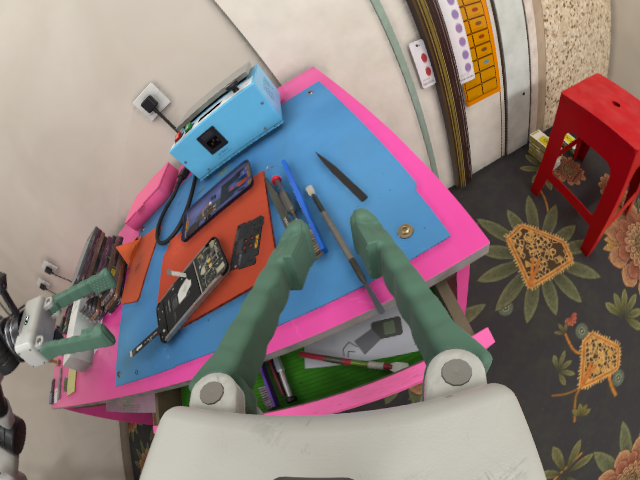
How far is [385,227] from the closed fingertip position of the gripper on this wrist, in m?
0.07

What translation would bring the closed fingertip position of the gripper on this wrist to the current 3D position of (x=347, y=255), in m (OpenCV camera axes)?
(0.016, 0.016, 0.048)

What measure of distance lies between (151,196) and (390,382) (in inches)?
25.30

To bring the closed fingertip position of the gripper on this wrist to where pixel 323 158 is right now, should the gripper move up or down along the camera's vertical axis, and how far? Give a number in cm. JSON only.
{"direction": "up", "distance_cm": 9.9}

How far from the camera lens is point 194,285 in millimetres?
307

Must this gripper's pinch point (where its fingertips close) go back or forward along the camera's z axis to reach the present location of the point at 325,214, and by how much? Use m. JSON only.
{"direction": "forward", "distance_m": 0.086}

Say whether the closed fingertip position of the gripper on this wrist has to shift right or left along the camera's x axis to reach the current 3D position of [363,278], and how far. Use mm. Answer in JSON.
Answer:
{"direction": "right", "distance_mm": 27}

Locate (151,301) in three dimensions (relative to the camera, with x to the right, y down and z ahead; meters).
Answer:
(-0.298, 0.109, 0.379)

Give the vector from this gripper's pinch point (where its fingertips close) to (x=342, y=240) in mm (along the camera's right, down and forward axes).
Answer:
(12, 3, 60)

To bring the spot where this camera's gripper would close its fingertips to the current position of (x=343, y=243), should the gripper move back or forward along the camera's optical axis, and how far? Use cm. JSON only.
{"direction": "forward", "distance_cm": 5.7}

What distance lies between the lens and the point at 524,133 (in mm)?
881

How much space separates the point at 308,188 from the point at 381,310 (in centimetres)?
17.2

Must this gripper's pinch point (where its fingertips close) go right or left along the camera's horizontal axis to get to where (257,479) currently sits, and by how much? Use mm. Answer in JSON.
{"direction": "left", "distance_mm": 22}

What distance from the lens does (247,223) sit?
0.32 m

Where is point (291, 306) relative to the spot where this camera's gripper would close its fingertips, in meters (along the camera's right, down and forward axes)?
(-0.035, 0.065, 0.058)

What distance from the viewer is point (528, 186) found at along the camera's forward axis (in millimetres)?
852

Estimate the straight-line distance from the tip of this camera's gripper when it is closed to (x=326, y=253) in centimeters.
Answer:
6.9

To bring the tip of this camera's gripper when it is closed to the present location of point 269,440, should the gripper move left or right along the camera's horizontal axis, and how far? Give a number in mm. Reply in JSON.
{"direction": "left", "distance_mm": 20}

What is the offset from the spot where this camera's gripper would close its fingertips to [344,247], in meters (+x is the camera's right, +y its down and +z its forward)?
(0.014, 0.009, 0.054)
